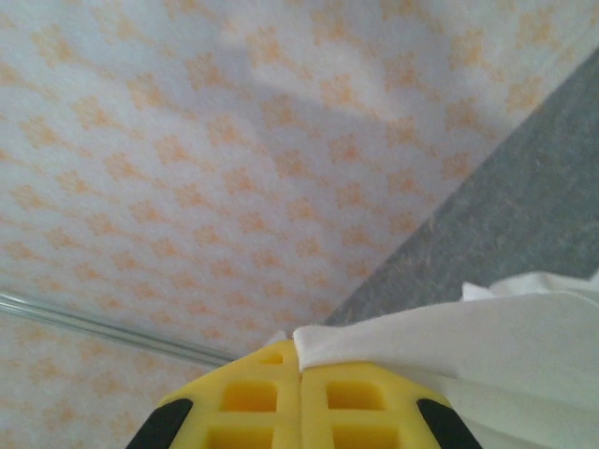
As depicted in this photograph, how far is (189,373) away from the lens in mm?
883

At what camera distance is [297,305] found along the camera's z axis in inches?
32.97

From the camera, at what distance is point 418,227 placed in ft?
2.311

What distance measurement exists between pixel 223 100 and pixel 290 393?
1.760ft

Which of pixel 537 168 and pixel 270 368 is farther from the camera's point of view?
pixel 537 168

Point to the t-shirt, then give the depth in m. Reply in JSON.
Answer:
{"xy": [449, 327], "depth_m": 0.088}

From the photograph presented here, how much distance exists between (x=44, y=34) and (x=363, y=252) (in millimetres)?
617

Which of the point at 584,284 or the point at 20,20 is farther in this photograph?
the point at 20,20

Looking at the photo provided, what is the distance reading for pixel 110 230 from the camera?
2.244ft

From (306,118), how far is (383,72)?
13.0cm

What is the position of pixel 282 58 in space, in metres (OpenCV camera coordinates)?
(-0.030, -0.229, 0.512)

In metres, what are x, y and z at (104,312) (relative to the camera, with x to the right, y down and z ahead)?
(-0.453, 0.209, 0.827)

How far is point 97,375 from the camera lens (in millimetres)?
775

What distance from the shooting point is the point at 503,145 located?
1.947 feet

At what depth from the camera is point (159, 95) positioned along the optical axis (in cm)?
53.6

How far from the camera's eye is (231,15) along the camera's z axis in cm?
47.5

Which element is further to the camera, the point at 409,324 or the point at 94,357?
the point at 94,357

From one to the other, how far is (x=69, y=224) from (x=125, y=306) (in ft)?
0.782
